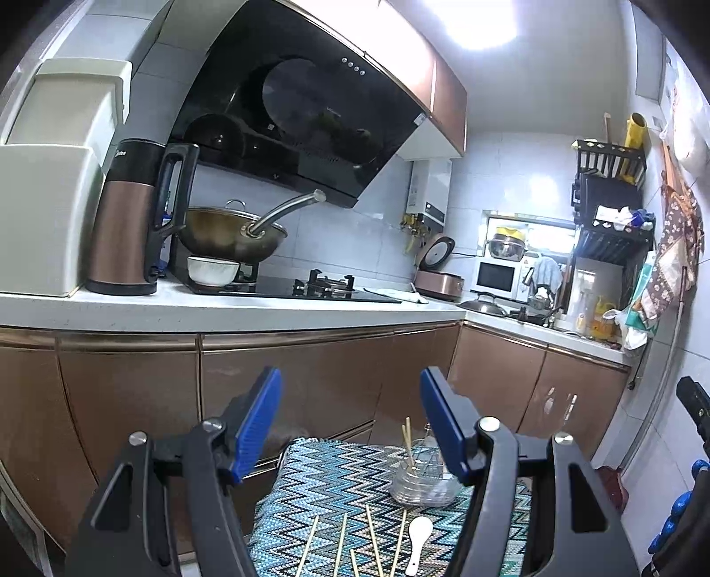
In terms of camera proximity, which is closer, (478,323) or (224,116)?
(224,116)

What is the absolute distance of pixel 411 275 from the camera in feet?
6.117

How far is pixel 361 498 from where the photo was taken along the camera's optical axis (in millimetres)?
443

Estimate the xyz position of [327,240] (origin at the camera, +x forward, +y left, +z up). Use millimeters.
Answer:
(1291, 115, 282)

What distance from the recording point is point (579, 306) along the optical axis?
1230 millimetres

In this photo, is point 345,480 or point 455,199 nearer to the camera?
point 345,480

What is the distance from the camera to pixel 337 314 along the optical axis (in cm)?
61.4

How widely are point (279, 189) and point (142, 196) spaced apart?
78.7cm

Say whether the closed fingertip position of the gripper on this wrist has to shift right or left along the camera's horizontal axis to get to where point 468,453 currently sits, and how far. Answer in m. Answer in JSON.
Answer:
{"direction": "right", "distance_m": 0.038}

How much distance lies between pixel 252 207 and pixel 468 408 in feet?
3.515

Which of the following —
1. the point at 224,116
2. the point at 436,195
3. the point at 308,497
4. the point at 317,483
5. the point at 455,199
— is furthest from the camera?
the point at 455,199

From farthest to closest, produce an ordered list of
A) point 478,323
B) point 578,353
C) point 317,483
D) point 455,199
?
point 455,199 > point 478,323 > point 578,353 > point 317,483

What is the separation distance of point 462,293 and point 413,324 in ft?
3.492

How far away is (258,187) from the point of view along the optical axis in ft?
3.208

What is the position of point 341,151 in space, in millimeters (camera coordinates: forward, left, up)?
(913, 40, 554)

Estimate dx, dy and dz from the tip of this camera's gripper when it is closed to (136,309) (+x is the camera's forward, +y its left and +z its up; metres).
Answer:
(0.178, 0.316, 0.020)

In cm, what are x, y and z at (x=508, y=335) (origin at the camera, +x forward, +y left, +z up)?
(109.3, -71.7, -16.5)

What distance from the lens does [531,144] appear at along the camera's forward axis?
1.412m

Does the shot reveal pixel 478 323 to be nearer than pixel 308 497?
No

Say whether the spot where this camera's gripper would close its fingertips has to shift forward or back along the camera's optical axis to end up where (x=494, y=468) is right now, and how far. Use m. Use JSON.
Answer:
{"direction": "back", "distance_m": 0.070}

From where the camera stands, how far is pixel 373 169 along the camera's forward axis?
3.692 ft

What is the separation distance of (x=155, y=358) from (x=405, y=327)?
713mm

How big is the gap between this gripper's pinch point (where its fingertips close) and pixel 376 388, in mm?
733

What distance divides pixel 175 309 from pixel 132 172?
237mm

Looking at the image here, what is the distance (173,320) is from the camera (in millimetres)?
356

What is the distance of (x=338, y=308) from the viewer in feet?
2.027

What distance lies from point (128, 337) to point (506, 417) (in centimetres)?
139.9
